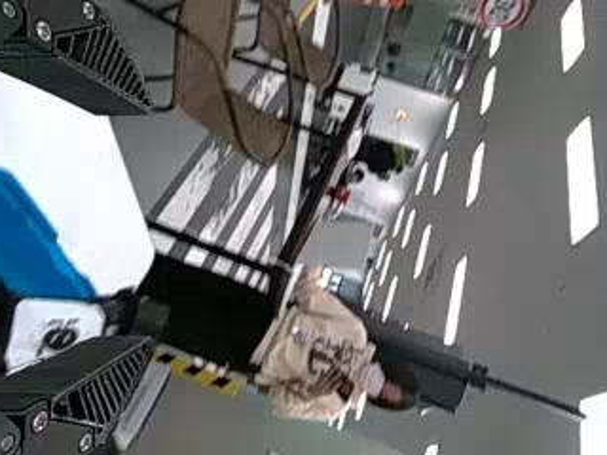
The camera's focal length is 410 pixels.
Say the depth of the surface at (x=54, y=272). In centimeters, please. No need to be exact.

45

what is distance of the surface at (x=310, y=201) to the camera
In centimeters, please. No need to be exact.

165

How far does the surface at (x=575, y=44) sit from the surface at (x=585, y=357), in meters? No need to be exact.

3.47

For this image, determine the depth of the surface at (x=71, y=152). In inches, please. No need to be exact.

19

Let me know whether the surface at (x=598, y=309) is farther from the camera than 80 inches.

Yes.

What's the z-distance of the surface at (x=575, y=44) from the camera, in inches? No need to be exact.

171

